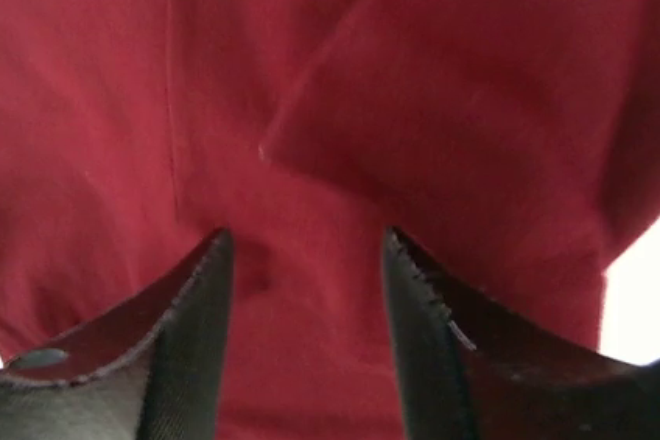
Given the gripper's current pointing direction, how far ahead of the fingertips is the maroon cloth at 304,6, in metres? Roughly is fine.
0.03 m along the approach axis.
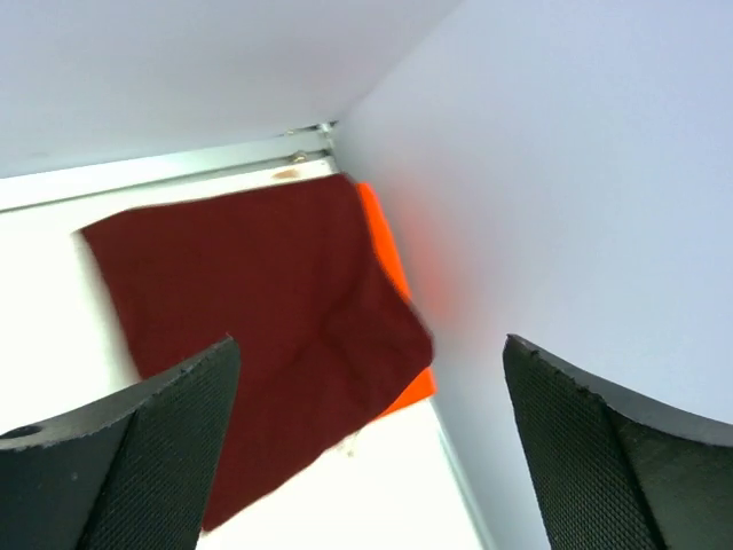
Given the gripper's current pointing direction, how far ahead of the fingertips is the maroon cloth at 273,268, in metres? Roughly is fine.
0.17 m along the approach axis.
